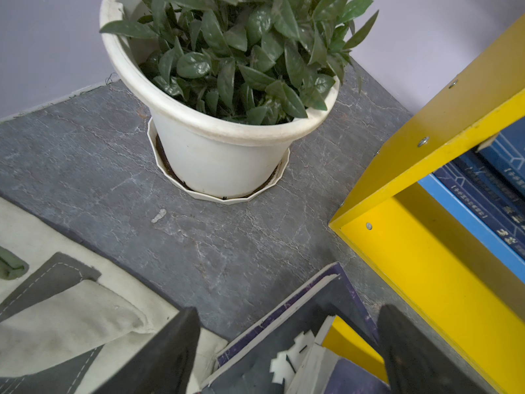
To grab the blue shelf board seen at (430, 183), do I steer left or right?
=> Right.
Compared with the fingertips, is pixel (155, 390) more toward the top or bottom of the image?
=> Bottom.
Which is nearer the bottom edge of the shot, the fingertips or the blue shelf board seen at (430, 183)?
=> The fingertips.
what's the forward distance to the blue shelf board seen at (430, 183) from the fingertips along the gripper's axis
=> 0.095 m.
